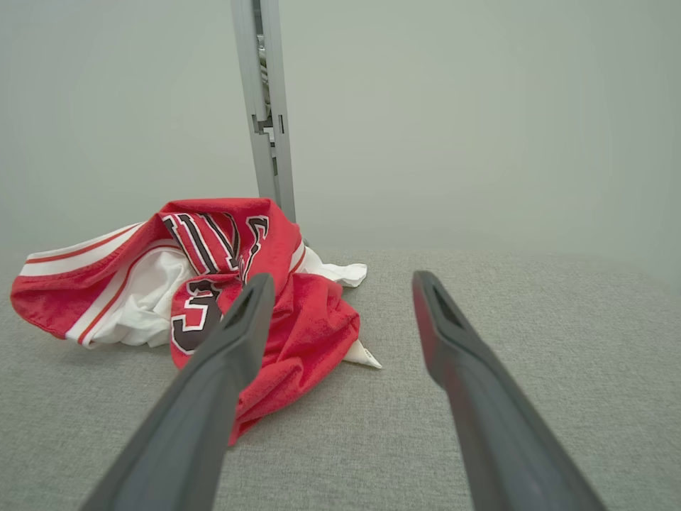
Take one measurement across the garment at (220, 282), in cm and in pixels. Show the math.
Physical size: about 14.0 cm
Endpoints: (174, 361), (270, 200)
Size in pixels = sqrt((270 - 174)^2 + (361 - 200)^2) = 187 px
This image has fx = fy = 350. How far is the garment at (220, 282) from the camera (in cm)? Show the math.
Depth = focal length * physical size / size in pixels = 350 * 14.0 / 187 = 26.2 cm
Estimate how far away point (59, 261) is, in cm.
26.2
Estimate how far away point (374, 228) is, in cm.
77.8
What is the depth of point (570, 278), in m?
0.388
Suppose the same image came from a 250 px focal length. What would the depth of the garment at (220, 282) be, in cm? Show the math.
Depth = focal length * physical size / size in pixels = 250 * 14.0 / 187 = 18.7 cm
